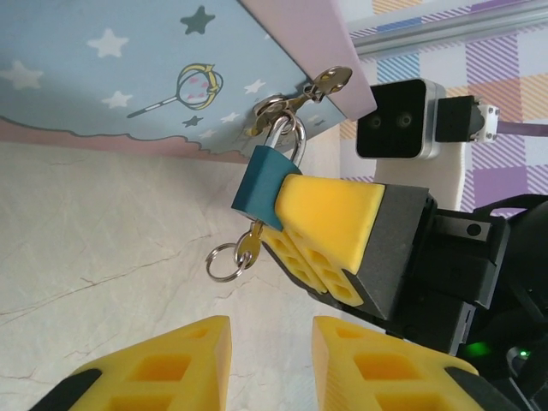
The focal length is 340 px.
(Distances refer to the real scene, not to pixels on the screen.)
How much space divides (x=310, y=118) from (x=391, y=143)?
0.054m

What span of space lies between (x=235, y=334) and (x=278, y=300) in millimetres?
95

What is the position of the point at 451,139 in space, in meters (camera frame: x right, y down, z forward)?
(0.093, -0.034, 0.170)

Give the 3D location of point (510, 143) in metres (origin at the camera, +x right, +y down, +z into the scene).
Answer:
(0.468, -0.122, 0.644)

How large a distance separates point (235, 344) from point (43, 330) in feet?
0.531

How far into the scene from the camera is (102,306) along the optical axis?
0.497 ft

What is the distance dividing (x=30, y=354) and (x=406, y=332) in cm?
14.9

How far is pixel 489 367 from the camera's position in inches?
8.07

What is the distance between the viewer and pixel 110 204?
15.8 centimetres

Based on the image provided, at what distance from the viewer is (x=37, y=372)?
4.89 inches

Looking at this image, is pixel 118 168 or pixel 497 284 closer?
pixel 118 168

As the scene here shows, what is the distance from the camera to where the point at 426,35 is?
69.6 cm

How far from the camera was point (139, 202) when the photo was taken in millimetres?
175

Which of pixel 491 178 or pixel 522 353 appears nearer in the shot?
pixel 522 353

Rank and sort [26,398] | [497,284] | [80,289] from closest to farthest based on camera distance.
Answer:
[26,398] < [80,289] < [497,284]

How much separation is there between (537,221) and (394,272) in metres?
0.117

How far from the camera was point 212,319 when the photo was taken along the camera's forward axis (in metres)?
0.086

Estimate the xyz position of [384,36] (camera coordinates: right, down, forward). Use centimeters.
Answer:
(24.9, -37.0, 72.3)

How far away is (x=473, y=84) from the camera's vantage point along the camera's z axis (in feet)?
2.232

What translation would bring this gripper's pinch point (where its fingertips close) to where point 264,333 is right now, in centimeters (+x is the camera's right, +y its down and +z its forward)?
(-0.5, 8.4, 22.4)

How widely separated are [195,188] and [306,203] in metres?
0.122

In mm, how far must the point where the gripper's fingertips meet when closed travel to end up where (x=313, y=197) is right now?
48

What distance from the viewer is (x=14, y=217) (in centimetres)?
11.9

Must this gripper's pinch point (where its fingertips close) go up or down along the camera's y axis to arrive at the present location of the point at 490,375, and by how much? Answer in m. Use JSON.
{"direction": "down", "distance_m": 0.066}

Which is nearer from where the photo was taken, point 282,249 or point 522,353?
point 282,249

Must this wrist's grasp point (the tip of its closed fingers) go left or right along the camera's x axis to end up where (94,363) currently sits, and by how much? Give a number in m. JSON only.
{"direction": "left", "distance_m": 0.035}

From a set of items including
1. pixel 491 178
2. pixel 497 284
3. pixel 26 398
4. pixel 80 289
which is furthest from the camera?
pixel 491 178
